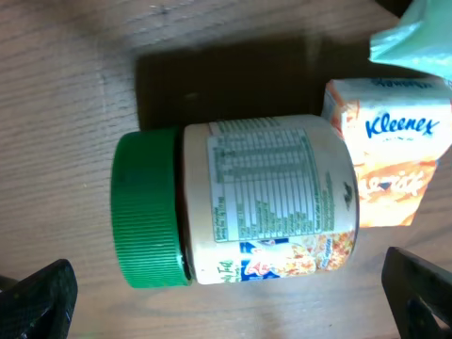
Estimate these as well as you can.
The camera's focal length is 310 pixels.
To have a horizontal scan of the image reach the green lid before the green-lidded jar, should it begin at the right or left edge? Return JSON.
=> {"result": "left"}
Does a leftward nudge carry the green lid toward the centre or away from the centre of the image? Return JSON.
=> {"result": "away from the centre"}
